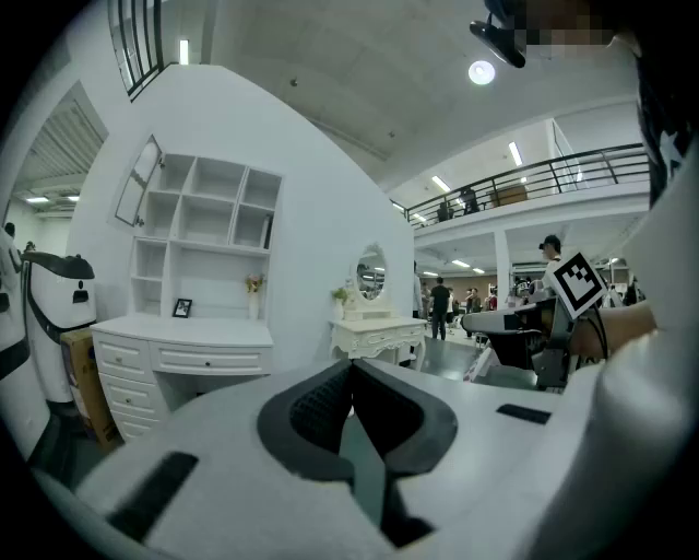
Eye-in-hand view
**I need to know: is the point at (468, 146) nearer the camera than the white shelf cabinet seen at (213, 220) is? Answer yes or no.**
No

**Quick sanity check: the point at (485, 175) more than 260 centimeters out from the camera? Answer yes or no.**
Yes

